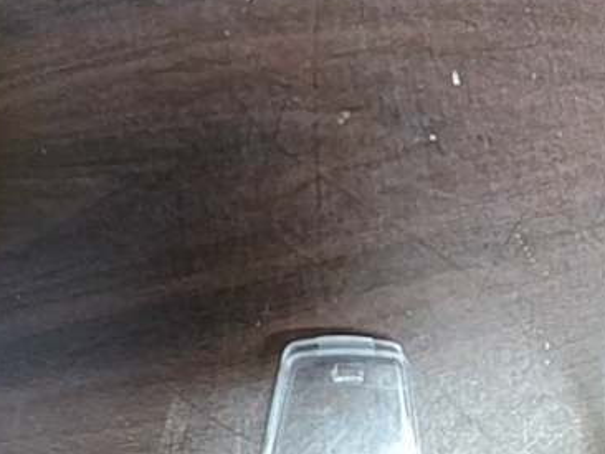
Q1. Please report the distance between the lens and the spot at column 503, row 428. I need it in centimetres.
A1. about 17.2 centimetres

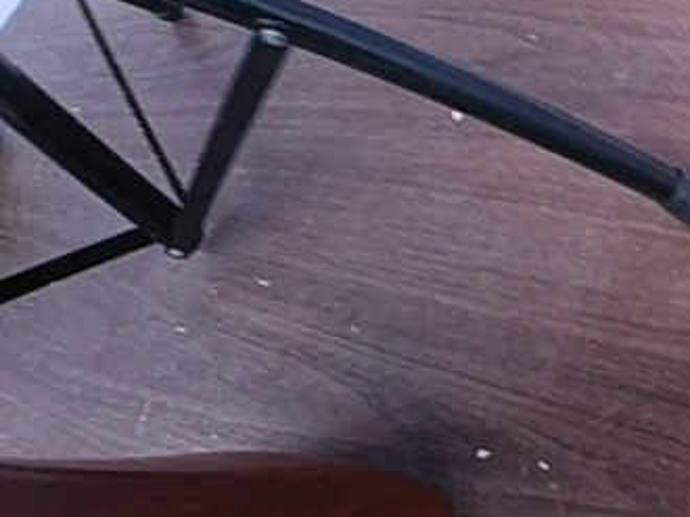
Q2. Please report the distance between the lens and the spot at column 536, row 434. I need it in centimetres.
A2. about 22.5 centimetres

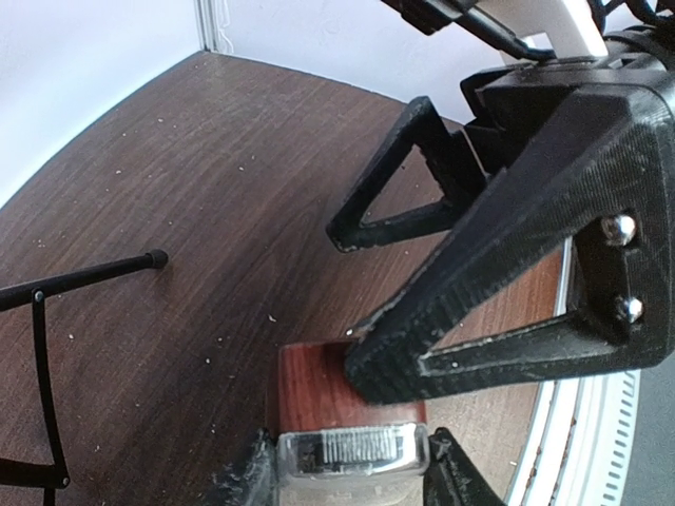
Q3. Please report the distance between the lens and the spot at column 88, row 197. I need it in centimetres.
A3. about 36.2 centimetres

